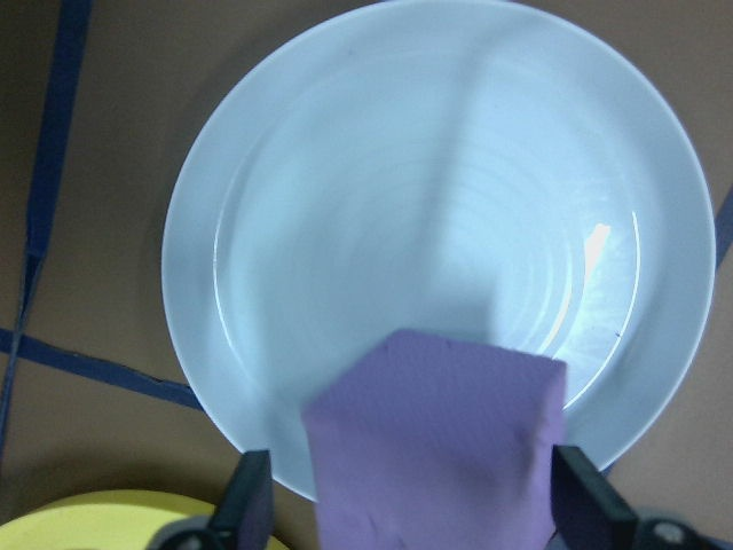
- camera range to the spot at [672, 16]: 17.6cm
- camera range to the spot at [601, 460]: 20.1cm
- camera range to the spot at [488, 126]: 18.3cm
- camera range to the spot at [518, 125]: 18.3cm
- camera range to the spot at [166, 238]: 18.2cm
